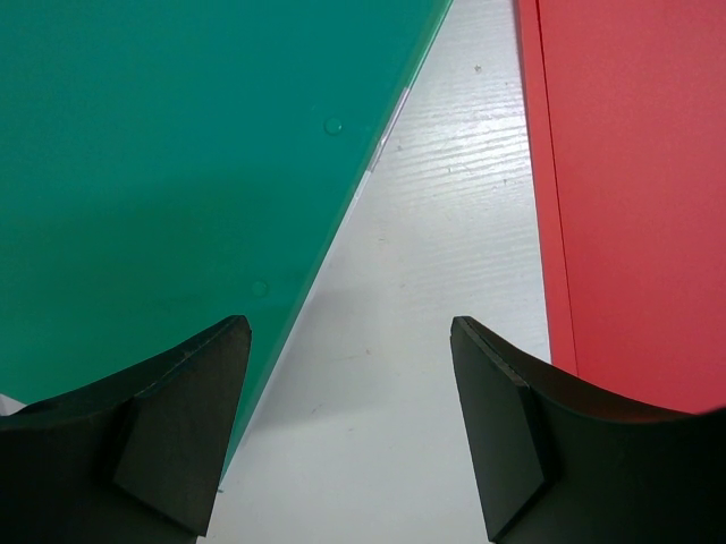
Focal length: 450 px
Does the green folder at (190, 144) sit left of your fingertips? Yes.
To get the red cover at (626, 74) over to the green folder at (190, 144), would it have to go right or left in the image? left
